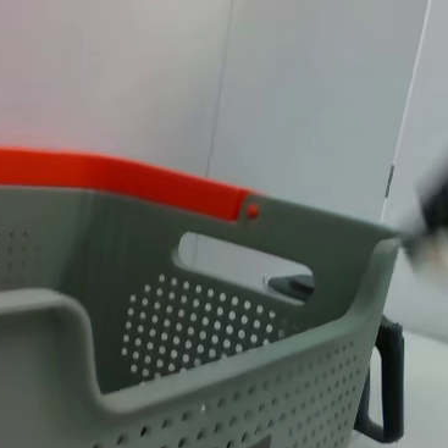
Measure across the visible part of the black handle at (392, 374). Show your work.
Real span ~ 8.4 cm
Endpoints: (375, 440), (402, 336)
Span in pixels = sqrt((402 - 375)**2 + (440 - 336)**2) = 107 px
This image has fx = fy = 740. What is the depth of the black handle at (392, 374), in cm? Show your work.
Distance from the camera = focal length * real span / span in pixels = 740 * 8.4 / 107 = 58.1 cm
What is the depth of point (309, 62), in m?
0.74
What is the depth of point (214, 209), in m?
0.50
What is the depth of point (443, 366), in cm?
85.6
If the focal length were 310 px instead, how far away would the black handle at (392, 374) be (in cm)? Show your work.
Distance from the camera = focal length * real span / span in pixels = 310 * 8.4 / 107 = 24.3 cm
